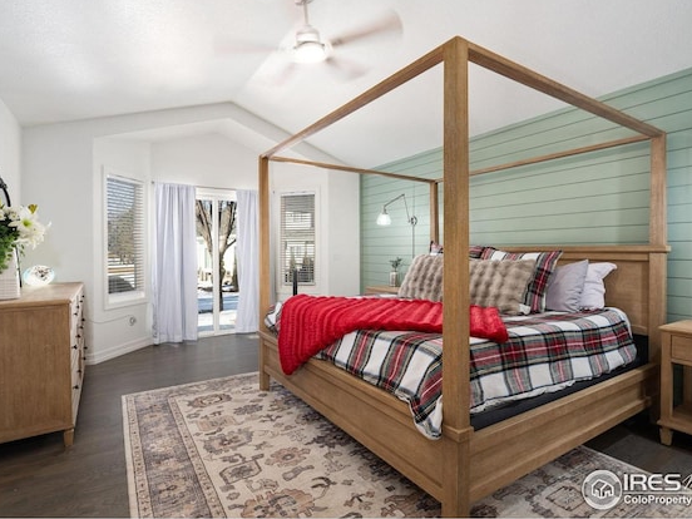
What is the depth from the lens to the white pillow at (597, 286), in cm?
295.3
